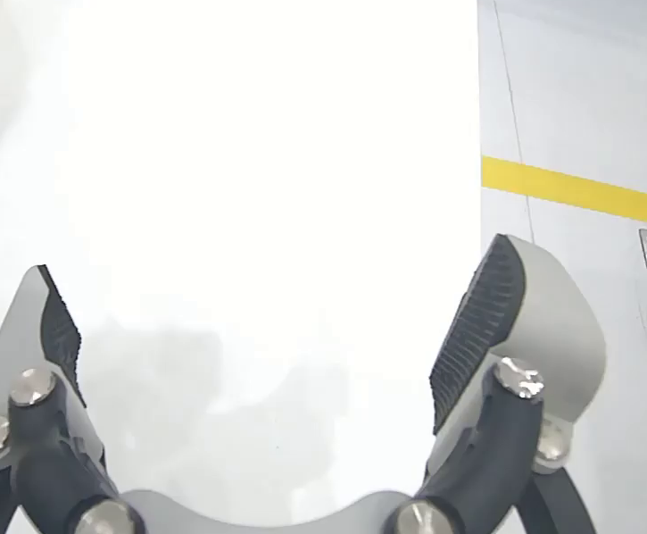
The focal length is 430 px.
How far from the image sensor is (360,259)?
25.8 cm

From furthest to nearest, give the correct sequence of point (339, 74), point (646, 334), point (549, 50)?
point (549, 50) → point (646, 334) → point (339, 74)

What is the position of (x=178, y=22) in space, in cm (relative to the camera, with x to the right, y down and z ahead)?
(-10.8, -17.7, 29.4)

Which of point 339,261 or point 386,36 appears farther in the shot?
point 386,36

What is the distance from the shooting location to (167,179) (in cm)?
25.0

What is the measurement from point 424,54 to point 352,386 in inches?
10.16

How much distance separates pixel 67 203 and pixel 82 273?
45mm

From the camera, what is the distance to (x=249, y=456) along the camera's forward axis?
0.210 m

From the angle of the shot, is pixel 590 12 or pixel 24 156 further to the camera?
pixel 590 12

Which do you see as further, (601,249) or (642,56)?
(642,56)

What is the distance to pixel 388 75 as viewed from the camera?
1.038 feet

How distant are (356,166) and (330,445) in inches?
6.41

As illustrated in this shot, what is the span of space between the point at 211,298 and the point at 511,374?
17.9 centimetres

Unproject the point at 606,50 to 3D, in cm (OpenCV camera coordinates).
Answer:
(94.2, -70.3, 139.0)

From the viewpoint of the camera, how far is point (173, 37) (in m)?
0.289

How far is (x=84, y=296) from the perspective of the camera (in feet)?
0.717

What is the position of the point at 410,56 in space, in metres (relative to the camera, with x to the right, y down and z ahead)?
(0.070, -0.161, 0.329)

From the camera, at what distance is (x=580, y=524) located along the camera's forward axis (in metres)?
0.081

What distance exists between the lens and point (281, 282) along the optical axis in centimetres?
24.3

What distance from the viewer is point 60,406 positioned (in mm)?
75

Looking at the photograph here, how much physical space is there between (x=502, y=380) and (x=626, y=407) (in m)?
1.075

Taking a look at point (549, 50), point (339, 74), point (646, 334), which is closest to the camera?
point (339, 74)

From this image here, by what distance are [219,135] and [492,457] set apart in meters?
0.244
